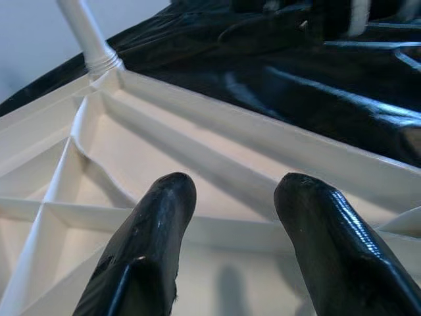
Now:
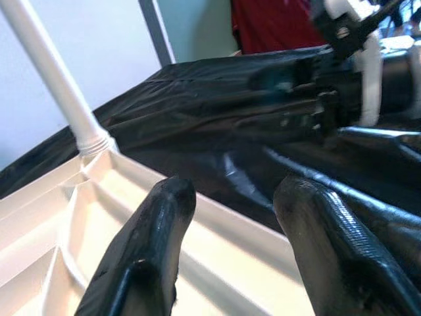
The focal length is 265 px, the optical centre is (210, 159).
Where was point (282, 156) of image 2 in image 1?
[282, 71]
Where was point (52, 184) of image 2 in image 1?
[64, 97]
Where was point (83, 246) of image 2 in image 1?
[93, 141]
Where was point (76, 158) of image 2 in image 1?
[85, 76]
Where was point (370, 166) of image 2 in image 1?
[366, 74]
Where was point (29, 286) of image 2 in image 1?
[47, 166]
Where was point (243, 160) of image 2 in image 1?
[244, 76]
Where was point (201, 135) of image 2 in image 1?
[206, 57]
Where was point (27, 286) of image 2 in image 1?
[45, 167]
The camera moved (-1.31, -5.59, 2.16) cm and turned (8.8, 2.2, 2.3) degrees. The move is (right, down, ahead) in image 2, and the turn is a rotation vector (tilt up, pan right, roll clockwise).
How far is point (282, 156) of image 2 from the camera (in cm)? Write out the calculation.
In image 1: (282, 71)
Lens distortion: small
Corrected for the turn = (282, 71) rotated by (-8.8, -2.2, -2.3) degrees = (266, 112)
Shift in y = 112 - 156 = -44 px
Pixels from centre = 112 - 159 = -47 px
Depth = (focal length * move down - pixels from centre * move ahead) / shift = (265 * (-5.59) - (-47) * 2.16) / (-44) = (-1481.35 - (-101.52)) / (-44) = -1379.83 / (-44) = 31.4 cm
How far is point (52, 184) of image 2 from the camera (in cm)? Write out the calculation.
In image 1: (64, 97)
Lens distortion: small
Corrected for the turn = (64, 97) rotated by (-8.8, -2.2, -2.3) degrees = (52, 144)
Shift in y = 144 - 184 = -40 px
Pixels from centre = 144 - 159 = -15 px
Depth = (focal length * move down - pixels from centre * move ahead) / shift = (265 * (-5.59) - (-15) * 2.16) / (-40) = (-1481.35 - (-32.4)) / (-40) = -1448.95 / (-40) = 36.2 cm
